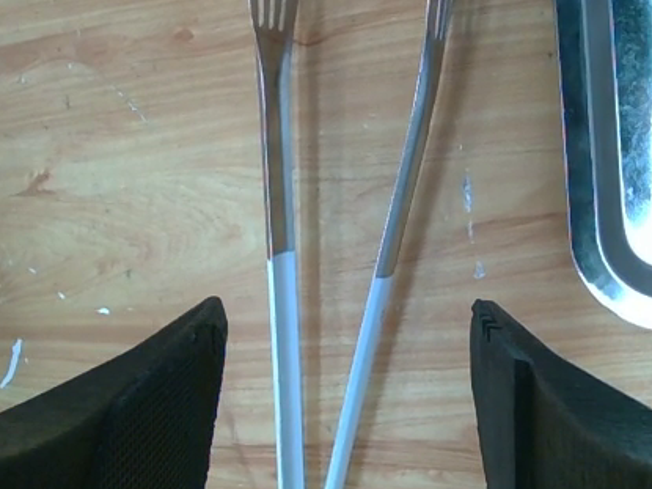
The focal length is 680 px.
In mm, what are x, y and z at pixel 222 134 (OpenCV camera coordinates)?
(-45, -49, 305)

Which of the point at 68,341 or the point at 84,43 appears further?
the point at 68,341

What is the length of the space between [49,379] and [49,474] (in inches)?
12.77

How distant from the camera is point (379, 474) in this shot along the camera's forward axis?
12.06 inches

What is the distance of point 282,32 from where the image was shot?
275 millimetres

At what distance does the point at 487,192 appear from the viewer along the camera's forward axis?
0.875 feet

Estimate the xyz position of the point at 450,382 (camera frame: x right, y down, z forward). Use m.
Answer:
(0.054, 0.059, 0.286)

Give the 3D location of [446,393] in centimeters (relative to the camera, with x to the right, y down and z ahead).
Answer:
(5.3, 6.4, 28.8)

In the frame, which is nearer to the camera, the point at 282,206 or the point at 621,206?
the point at 621,206

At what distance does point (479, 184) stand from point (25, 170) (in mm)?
227

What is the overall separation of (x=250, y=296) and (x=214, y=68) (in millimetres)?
103

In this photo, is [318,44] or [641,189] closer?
[641,189]

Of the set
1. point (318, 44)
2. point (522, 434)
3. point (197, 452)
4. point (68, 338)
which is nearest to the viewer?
point (522, 434)

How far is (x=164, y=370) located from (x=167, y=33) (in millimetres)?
236

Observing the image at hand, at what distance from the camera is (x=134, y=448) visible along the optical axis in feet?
0.30

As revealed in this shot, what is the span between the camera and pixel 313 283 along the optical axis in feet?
0.99

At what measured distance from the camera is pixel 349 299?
29.7 cm

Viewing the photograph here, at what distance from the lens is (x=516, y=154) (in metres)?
0.26

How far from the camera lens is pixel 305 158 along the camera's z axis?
0.961 ft

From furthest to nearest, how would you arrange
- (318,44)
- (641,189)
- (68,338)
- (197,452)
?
(68,338), (318,44), (641,189), (197,452)

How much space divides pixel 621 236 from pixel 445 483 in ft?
0.43

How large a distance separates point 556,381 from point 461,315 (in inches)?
7.33

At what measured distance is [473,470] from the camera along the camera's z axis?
0.29 metres
